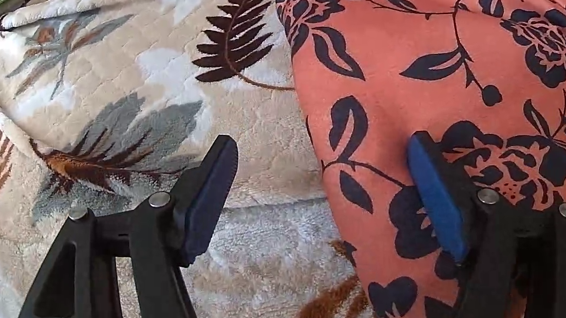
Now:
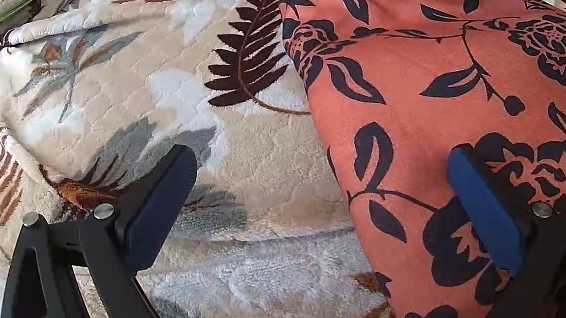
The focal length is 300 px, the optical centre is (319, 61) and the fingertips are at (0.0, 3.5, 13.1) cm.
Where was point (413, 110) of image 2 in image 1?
[390, 89]
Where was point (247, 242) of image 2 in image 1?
[227, 208]
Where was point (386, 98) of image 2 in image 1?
[365, 74]
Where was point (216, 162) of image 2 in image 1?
[201, 134]
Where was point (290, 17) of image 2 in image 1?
out of view
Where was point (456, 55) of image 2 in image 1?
[442, 36]
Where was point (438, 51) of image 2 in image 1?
[424, 30]
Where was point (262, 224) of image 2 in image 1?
[242, 191]
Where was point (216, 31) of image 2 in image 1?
[206, 14]
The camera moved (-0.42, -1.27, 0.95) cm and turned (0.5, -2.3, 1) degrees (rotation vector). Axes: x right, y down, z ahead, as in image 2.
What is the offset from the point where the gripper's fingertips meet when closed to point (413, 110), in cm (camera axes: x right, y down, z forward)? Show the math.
Same point in image 1: (390, 89)
Lens distortion: too large to triangulate
Depth ≈ 12.1 cm
Right of the camera ≈ 3.9 cm
Down from the camera ≈ 2.1 cm
From the fingertips = (right, down, depth) − fingertips = (3.9, 2.1, 12.1) − (0.0, 3.5, 13.1) = (3.9, -1.4, -1.0) cm
Between the fingers? maybe
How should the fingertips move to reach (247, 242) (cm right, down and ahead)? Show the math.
Same point in image 1: (227, 208)
Lens distortion: too large to triangulate
Depth ≈ 12.4 cm
Right of the camera ≈ -3.6 cm
Down from the camera ≈ 8.9 cm
From the fingertips = (right, down, depth) − fingertips = (-3.6, 8.9, 12.4) − (0.0, 3.5, 13.1) = (-3.6, 5.4, -0.7) cm
Between the fingers? no
